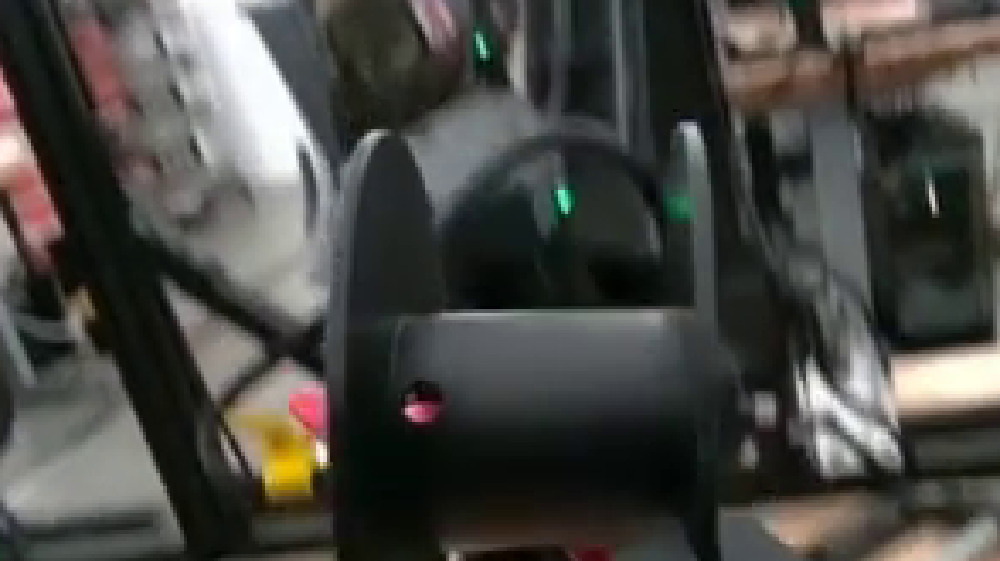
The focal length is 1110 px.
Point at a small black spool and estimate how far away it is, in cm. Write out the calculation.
Position in the image: (525, 423)
Edges: (330, 437), (721, 425)
Apparent span = √((721 − 330)² + (437 − 425)²) = 391 px
True span ≈ 4.1 cm
Distance = focal length × true span / apparent span = 1110 × 4.1 / 391 = 11.6 cm
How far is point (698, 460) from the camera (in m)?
0.118
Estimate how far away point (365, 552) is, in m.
0.113
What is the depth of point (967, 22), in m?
2.107
